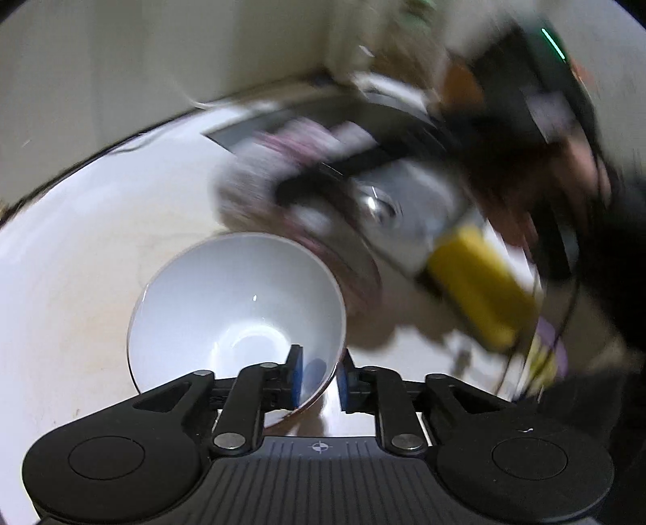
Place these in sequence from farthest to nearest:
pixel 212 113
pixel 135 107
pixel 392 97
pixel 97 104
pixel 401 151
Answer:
pixel 392 97 > pixel 212 113 > pixel 135 107 > pixel 97 104 > pixel 401 151

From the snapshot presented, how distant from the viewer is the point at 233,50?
0.37 metres

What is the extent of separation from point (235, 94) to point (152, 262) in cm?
37.2

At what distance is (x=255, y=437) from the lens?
63 millimetres

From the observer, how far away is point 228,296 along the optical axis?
16.7 cm

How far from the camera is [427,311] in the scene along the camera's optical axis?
25.4cm

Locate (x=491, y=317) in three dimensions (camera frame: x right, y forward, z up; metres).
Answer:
(0.149, 0.228, -0.031)

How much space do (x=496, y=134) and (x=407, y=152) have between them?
43 mm

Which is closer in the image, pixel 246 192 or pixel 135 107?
pixel 246 192

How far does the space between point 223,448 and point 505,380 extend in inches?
10.00

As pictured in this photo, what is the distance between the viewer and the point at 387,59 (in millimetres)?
612

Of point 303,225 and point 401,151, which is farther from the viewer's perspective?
point 303,225

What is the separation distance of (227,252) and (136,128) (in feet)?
1.16

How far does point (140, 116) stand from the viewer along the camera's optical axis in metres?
0.33

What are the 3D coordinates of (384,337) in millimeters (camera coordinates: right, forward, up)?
(52, 234, -45)

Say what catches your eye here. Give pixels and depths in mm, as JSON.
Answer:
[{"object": "pale countertop", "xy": [81, 250], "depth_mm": 234}]

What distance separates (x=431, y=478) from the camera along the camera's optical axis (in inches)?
1.86

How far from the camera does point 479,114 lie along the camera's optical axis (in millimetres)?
106
